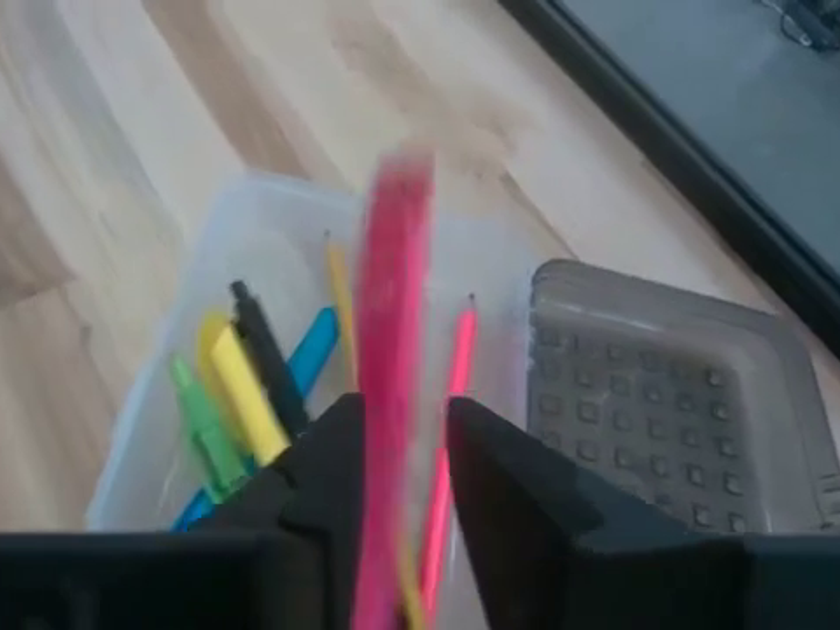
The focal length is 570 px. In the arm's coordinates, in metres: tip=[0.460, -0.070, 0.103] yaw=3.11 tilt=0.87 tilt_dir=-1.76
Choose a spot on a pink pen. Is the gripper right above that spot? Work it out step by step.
Pink pen: pixel (434, 531)
Spot straight below the gripper: (322, 513)
Error right in the image ≈ 0.039 m
Error up in the image ≈ -0.006 m
Image right, in the arm's axes = (cos(yaw), sin(yaw)) = (cos(3.11), sin(3.11)) = (-1.000, 0.032)
Image up, in the arm's axes = (-sin(yaw), cos(yaw)) = (-0.032, -1.000)
Move = error right · image right + error up · image up = 0.039 · (-1.000, 0.032) + (-0.006) · (-0.032, -1.000) = (-0.039, 0.007) m
Goal = tip + move = (0.460, -0.070) + (-0.039, 0.007) = (0.421, -0.063) m
Distance to move = √((-0.039)² + 0.007²) = 0.040 m
Lined up (within 0.02 m)? 0.040 ≥ 0.02, so no
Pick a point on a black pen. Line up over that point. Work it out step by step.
Black pen: pixel (252, 326)
Spot straight below the gripper: (322, 513)
Error right in the image ≈ -0.032 m
Error up in the image ≈ 0.062 m
Image right, in the arm's axes = (cos(yaw), sin(yaw)) = (cos(3.11), sin(3.11)) = (-1.000, 0.032)
Image up, in the arm's axes = (-sin(yaw), cos(yaw)) = (-0.032, -1.000)
Move = error right · image right + error up · image up = -0.032 · (-1.000, 0.032) + 0.062 · (-0.032, -1.000) = (0.030, -0.063) m
Goal = tip + move = (0.460, -0.070) + (0.030, -0.063) = (0.490, -0.133) m
Distance to move = √(0.030² + (-0.063)²) = 0.070 m
Lined up before the move (within 0.02 m)? 0.070 ≥ 0.02, so no
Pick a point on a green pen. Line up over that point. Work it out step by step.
Green pen: pixel (224, 471)
Spot straight below the gripper: (322, 513)
Error right in the image ≈ -0.036 m
Error up in the image ≈ 0.009 m
Image right, in the arm's axes = (cos(yaw), sin(yaw)) = (cos(3.11), sin(3.11)) = (-1.000, 0.032)
Image up, in the arm's axes = (-sin(yaw), cos(yaw)) = (-0.032, -1.000)
Move = error right · image right + error up · image up = -0.036 · (-1.000, 0.032) + 0.009 · (-0.032, -1.000) = (0.036, -0.010) m
Goal = tip + move = (0.460, -0.070) + (0.036, -0.010) = (0.496, -0.080) m
Distance to move = √(0.036² + (-0.010)²) = 0.037 m
Lined up before the move (within 0.02 m)? 0.037 ≥ 0.02, so no
